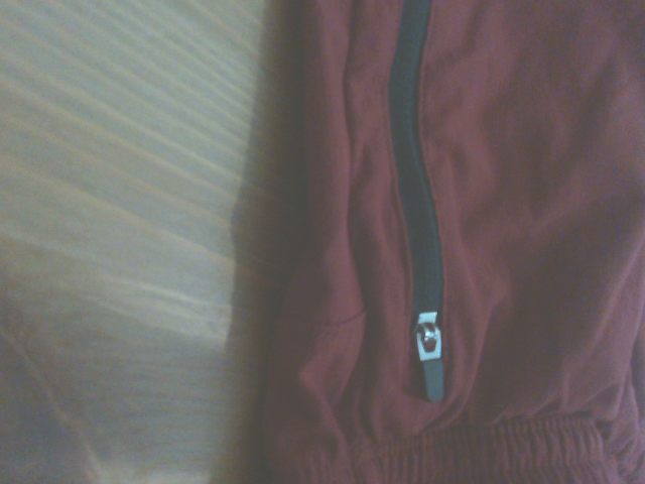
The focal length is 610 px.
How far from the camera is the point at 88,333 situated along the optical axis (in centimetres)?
10.8

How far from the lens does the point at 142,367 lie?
116 millimetres

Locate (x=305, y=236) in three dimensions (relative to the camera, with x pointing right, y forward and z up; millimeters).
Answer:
(-3, 144, 3)

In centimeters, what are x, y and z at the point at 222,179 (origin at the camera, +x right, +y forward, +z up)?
(-2.0, 12.5, 1.4)

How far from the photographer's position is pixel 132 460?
11.7cm

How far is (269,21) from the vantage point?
5.06 inches

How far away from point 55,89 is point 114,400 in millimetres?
56

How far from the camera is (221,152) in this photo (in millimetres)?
124

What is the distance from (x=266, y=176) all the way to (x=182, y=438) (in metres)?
0.057

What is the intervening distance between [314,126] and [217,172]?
25 millimetres

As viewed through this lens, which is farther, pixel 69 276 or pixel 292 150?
pixel 292 150

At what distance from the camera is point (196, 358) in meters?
0.125

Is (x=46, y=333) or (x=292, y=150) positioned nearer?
(x=46, y=333)

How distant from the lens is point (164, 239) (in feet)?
0.383

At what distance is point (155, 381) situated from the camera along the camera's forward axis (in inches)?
4.68

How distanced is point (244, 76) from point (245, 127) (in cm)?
1.0
